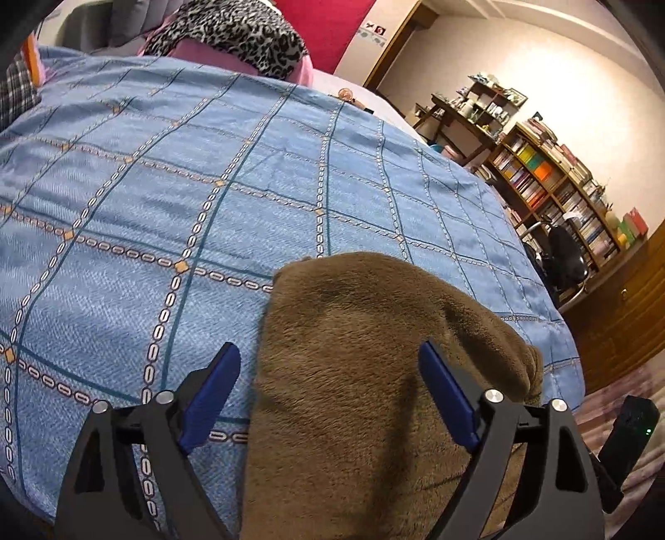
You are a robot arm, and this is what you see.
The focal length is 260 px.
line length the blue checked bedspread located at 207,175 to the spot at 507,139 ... 280.8 cm
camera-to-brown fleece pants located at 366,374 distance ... 12.5 cm
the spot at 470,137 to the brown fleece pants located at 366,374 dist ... 332.1 cm
